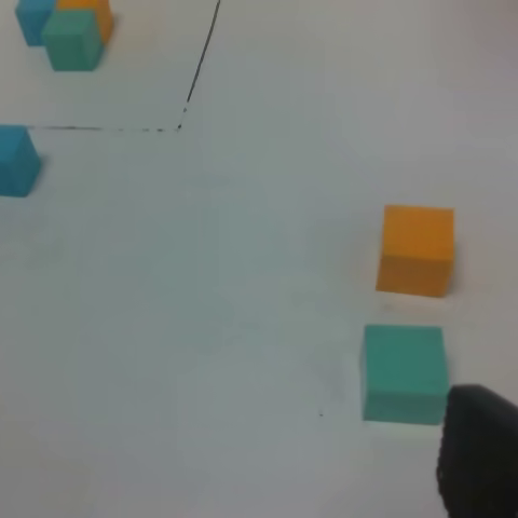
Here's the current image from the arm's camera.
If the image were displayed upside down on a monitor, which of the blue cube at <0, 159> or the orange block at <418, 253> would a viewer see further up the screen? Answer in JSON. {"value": "the orange block"}
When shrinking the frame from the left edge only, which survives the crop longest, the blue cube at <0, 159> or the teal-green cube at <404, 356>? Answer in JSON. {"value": "the teal-green cube"}
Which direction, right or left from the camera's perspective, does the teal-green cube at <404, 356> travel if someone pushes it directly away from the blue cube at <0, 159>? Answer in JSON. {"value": "right"}
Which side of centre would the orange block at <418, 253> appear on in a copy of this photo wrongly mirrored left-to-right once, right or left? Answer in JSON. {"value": "left"}
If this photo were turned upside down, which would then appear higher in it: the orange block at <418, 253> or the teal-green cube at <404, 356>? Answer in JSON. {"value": "the teal-green cube"}
